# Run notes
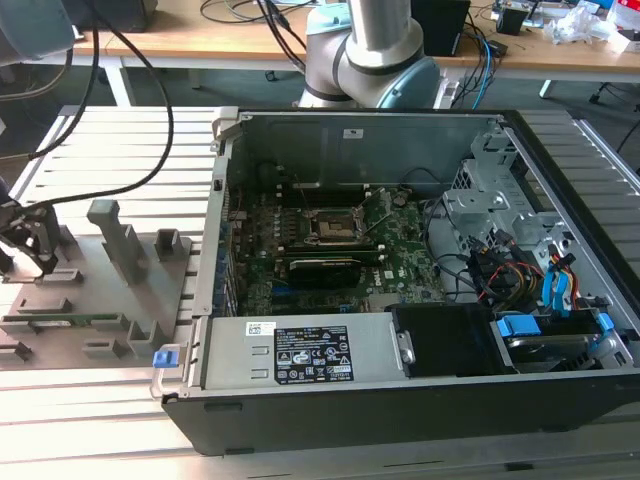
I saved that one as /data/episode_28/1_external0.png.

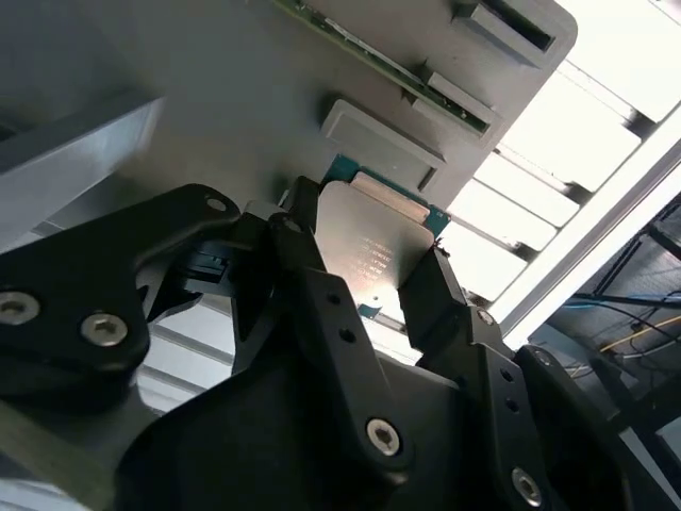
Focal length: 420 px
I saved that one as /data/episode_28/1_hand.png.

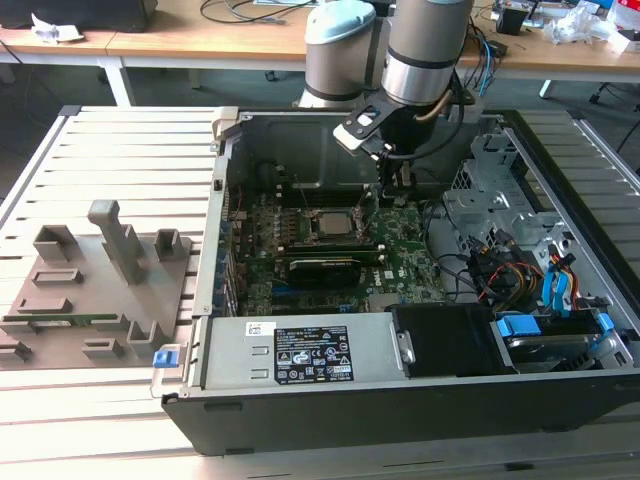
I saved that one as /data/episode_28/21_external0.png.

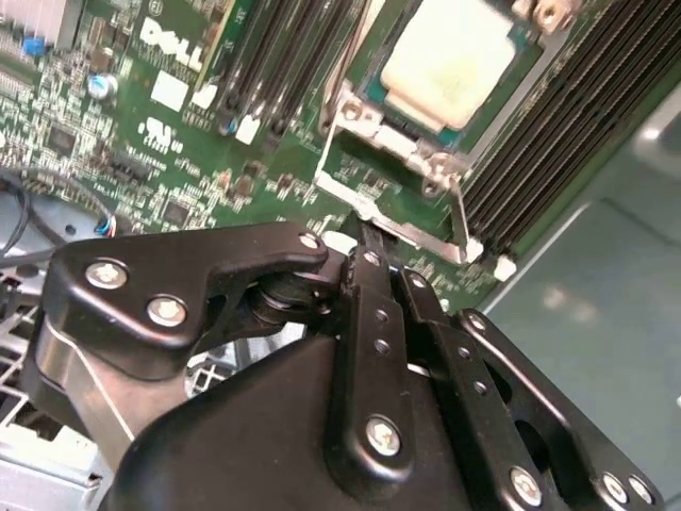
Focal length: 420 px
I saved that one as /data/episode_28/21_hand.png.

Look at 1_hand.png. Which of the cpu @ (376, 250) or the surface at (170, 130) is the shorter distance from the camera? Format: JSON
{"estimate": "cpu @ (376, 250)"}
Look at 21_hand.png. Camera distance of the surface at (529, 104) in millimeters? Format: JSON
{"estimate_mm": 185}
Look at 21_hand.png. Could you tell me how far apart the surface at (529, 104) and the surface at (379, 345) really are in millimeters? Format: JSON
{"estimate_mm": 152}
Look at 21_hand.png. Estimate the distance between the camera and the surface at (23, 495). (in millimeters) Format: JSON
{"estimate_mm": 187}
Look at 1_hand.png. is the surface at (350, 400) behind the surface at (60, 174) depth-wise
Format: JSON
{"estimate": false}
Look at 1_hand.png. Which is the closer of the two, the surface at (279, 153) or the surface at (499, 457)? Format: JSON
{"estimate": "surface at (499, 457)"}
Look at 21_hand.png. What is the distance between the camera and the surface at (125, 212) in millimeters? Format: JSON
{"estimate_mm": 211}
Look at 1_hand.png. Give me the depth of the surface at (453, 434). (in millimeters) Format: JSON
{"estimate_mm": 77}
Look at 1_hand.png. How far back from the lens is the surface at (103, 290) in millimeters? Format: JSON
{"estimate_mm": 69}
